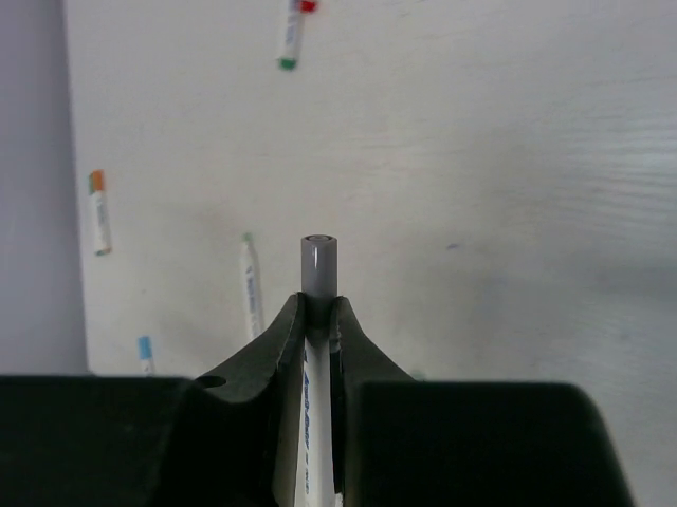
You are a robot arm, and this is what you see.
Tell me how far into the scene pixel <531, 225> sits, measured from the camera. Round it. From the viewpoint of this photo, pixel <531, 225> is 0.22m away.
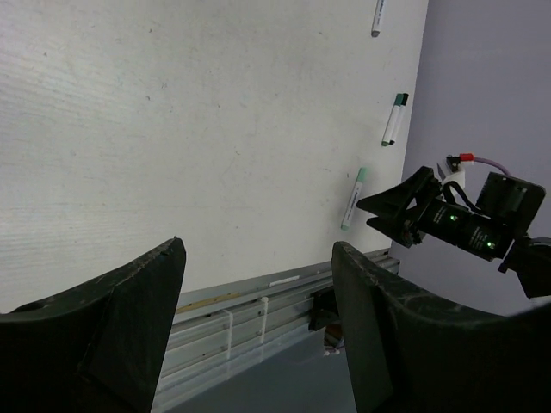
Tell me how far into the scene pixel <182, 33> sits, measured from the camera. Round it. From the viewpoint of this photo, pixel <182, 33> is 0.31m away.
